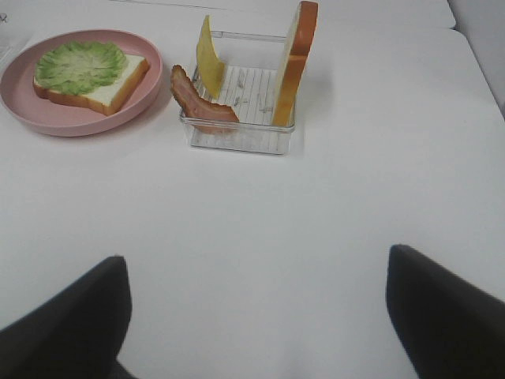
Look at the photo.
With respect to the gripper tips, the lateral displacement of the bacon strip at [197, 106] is 2.3 inches left.
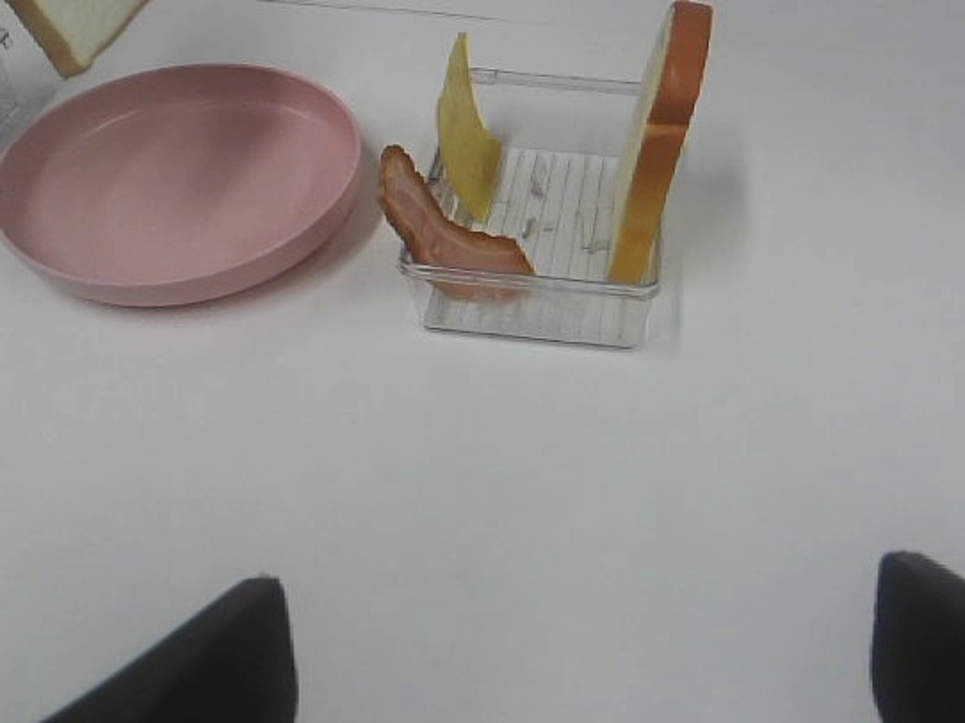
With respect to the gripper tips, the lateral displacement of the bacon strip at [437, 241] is 2.5 inches left.
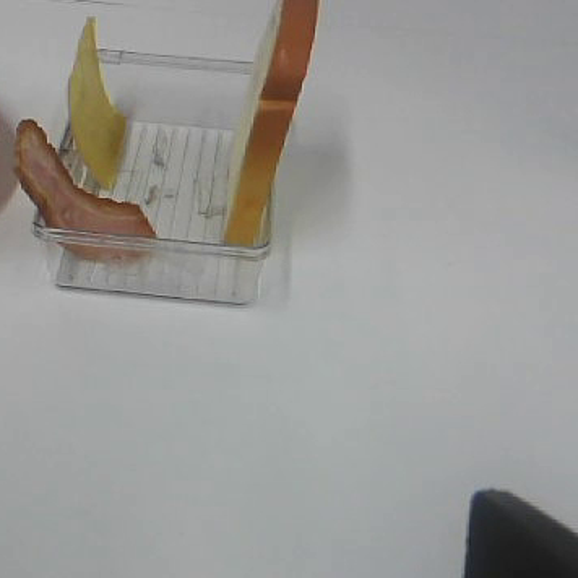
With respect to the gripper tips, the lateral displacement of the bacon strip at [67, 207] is 2.5 inches left.
